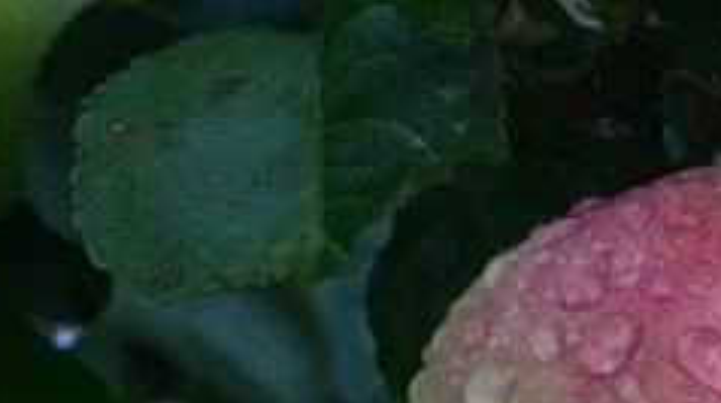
Let me check the distance from the serrated leaf at <271, 149> to the spot at pixel <7, 116>. Use centimetres. Round it. Just the number.
Answer:
7
quick check: the spot at pixel <661, 210> or the spot at pixel <249, 1> closer to cam?
Answer:
spot at pixel <661, 210>
In terms of distance to the camera, which is greater: the spot at pixel <7, 116> or the spot at pixel <640, 374>?
Answer:
spot at pixel <7, 116>
Depth estimate for the serrated leaf at <271, 149>, please. Use centimetres. Round it. Just the number.
Answer:
39
how far is the spot at pixel <249, 1> from the spot at pixel <640, 374> in real life
Use centimetres. Round it. Just the number.
Answer:
12
